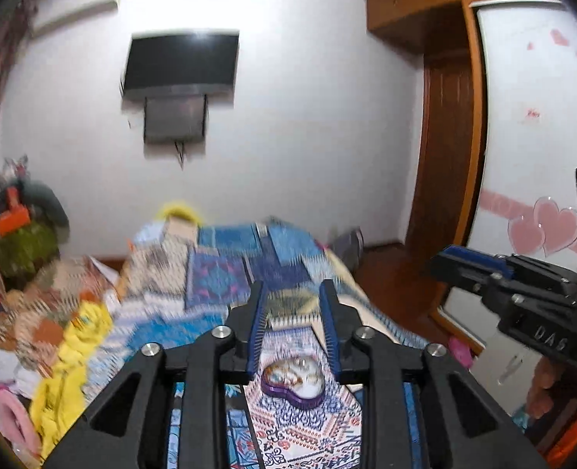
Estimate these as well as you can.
> When you look at this picture and think about how far things are from the camera, which would you say is nearer, point 297,51 or point 431,209?
Point 297,51.
> What's the z-distance of point 262,268 from the camera? (Unit: m)
~0.82 metres.
> Distance of point 114,243 from the lens? (Unit: m)
~1.36 metres.
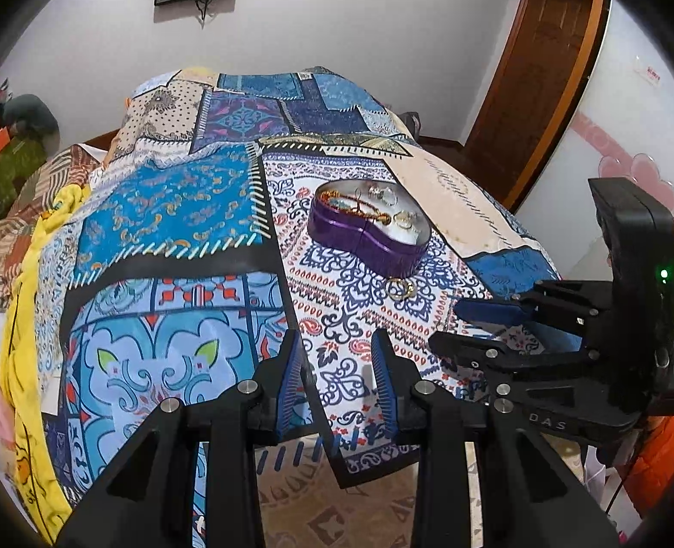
> When you look at this picture and think about how far things are from the camera, which would you say is nearer, point 265,429 or point 294,450?
Point 265,429.
> What's the z-distance of point 171,77 from the camera? (Unit: m)
~0.45 metres.
> Distance of point 329,342 from the lens? (Unit: m)
~0.17 metres.
